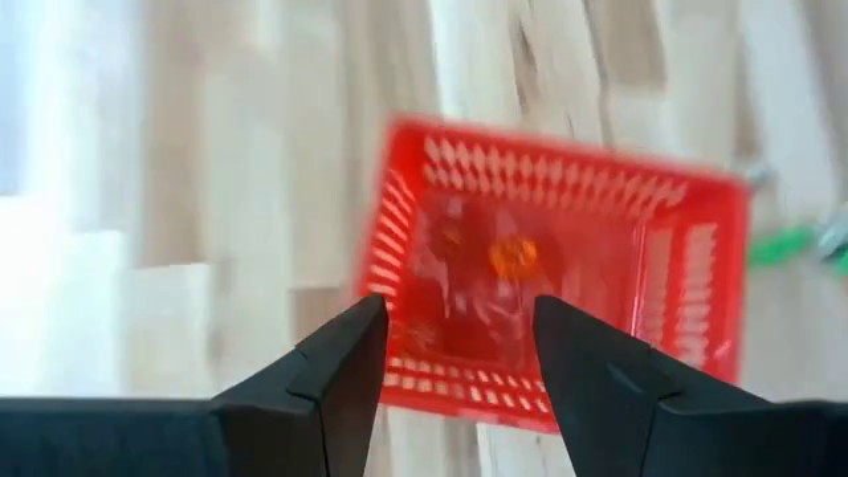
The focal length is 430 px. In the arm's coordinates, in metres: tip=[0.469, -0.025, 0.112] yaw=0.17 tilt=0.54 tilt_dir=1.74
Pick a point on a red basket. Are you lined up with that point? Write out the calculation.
Red basket: pixel (520, 217)
Going straight down, the gripper lands at: (447, 321)
Gap right in the image ≈ 0.040 m
Gap up in the image ≈ 0.054 m
Image right, in the arm's axes = (cos(yaw), sin(yaw)) = (cos(0.17), sin(0.17)) = (0.986, 0.169)
Image up, in the arm's axes = (-sin(yaw), cos(yaw)) = (-0.169, 0.986)
Move = gap right × image right + gap up × image up = 0.040 × (0.986, 0.169) + 0.054 × (-0.169, 0.986) = (0.030, 0.060) m
New position = tip + move = (0.469, -0.025) + (0.030, 0.060) = (0.499, 0.035) m
Length of the move = √(0.030² + 0.060²) = 0.067 m
Lined up (within 0.02 m)? 0.067 ≥ 0.02, so no
